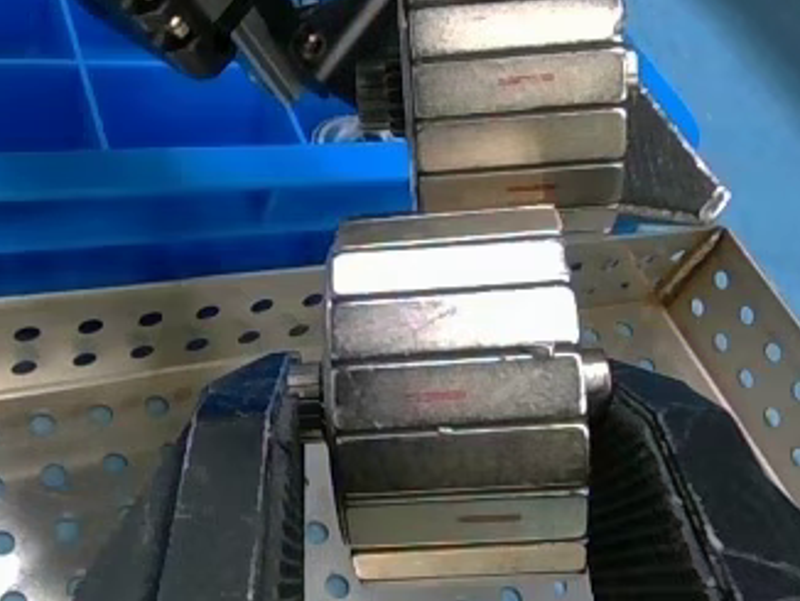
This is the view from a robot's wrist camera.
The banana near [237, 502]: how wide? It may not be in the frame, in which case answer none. none
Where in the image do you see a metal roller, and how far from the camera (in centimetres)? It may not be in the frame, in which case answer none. [452, 410], 8.2 centimetres
